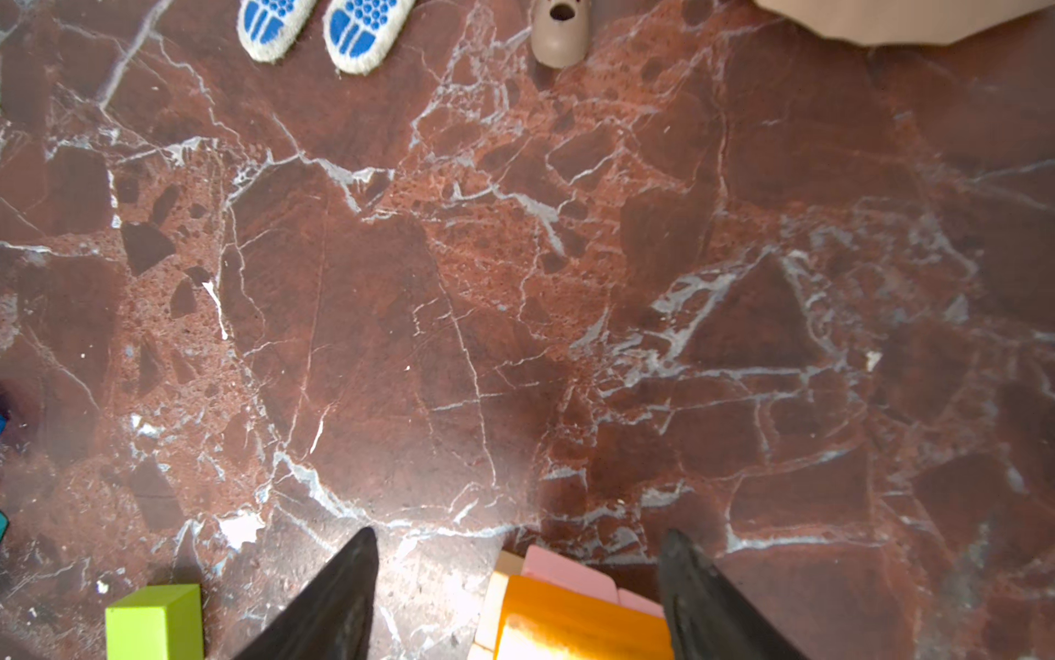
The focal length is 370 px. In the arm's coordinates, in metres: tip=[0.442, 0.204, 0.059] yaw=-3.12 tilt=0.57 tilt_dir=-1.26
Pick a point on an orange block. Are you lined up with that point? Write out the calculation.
Orange block: pixel (554, 624)
Where the gripper would land: (533, 483)
Offset right in the picture ≈ 0.011 m
Offset up in the picture ≈ -0.020 m
Picture right, in the arm's axes = (cos(yaw), sin(yaw)) = (cos(-3.12), sin(-3.12)) = (-1.000, -0.022)
Picture up, in the arm's axes = (-sin(yaw), cos(yaw)) = (0.022, -1.000)
Move = offset right * picture right + offset up * picture up = 0.011 * (-1.000, -0.022) + (-0.020) * (0.022, -1.000) = (-0.011, 0.020) m
New position = tip + move = (0.442, 0.204) + (-0.011, 0.020) = (0.431, 0.224) m
Distance to move = sqrt((-0.011)^2 + 0.020^2) = 0.023 m
Lined up (within 0.02 m)? 0.023 >= 0.02, so no
